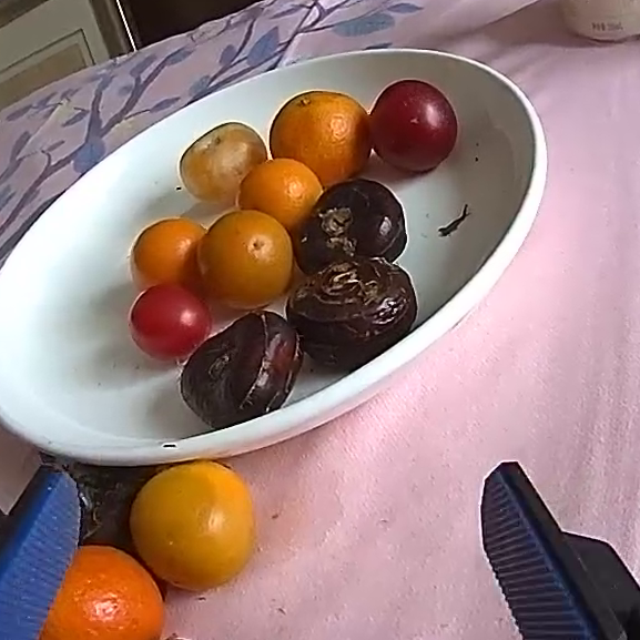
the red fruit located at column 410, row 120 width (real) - 3.6 cm
